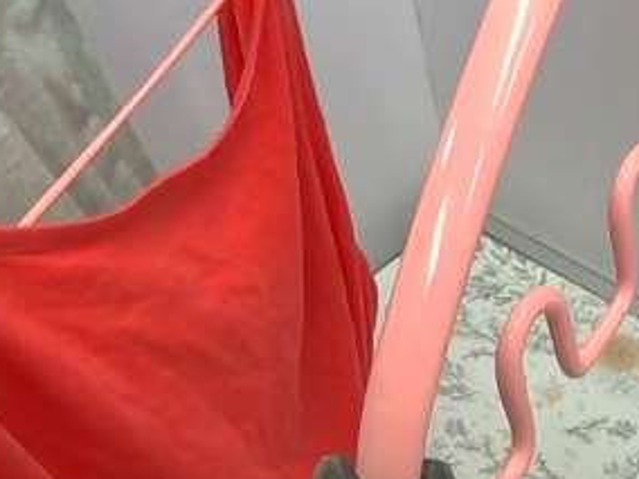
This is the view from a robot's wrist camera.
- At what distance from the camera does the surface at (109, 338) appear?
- I'd estimate 37.0 cm.
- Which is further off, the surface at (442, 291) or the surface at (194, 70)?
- The surface at (194, 70), it's more distant.
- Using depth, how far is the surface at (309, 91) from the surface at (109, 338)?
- Around 17.4 cm, point to point.
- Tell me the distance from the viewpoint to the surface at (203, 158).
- The depth is 40.6 cm.
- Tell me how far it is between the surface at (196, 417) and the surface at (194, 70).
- Around 35.9 cm.
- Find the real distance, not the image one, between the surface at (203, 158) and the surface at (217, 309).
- Around 6.7 cm, point to point.
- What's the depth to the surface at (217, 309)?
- Its depth is about 41.1 cm.
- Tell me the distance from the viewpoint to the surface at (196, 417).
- Around 40.8 cm.
